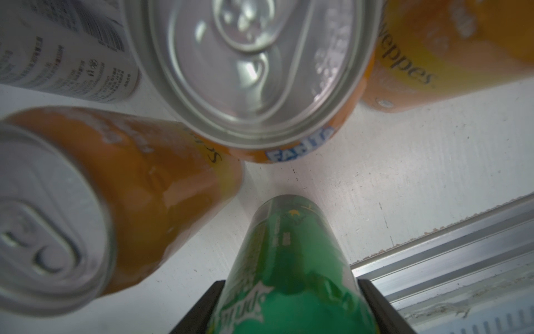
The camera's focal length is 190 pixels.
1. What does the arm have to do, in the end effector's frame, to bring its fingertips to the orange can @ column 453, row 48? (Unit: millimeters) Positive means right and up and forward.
[+58, +96, +13]
